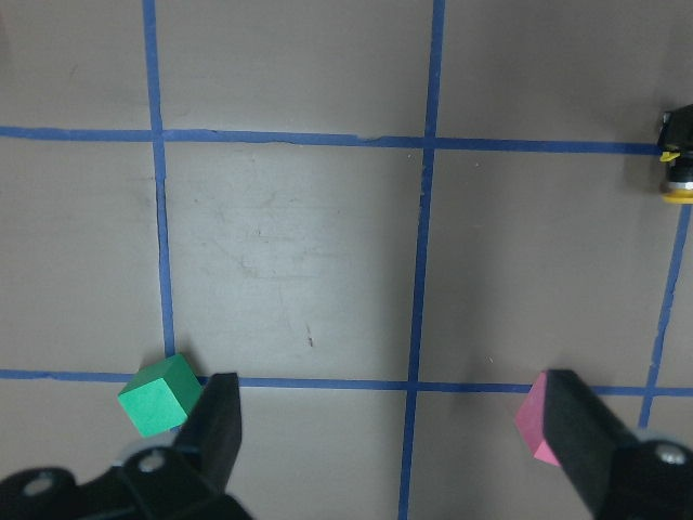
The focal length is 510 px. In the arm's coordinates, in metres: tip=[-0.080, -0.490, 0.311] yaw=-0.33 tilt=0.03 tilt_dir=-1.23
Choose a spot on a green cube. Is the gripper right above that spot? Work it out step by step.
Green cube: at (157, 400)
Going straight down, the gripper lands at: (368, 221)
Gap right in the image ≈ -0.191 m
Gap up in the image ≈ -0.150 m
Image right, in the arm's axes = (cos(yaw), sin(yaw)) = (cos(-0.33), sin(-0.33)) = (0.946, -0.324)
Image up, in the arm's axes = (-sin(yaw), cos(yaw)) = (0.324, 0.946)
Move = gap right × image right + gap up × image up = -0.191 × (0.946, -0.324) + (-0.150) × (0.324, 0.946) = (-0.229, -0.080) m
Goal = tip + move = (-0.080, -0.490) + (-0.229, -0.080) = (-0.309, -0.570) m
Length of the move = √((-0.229)² + (-0.080)²) = 0.243 m
Lined up (within 0.02 m)? 0.243 ≥ 0.02, so no
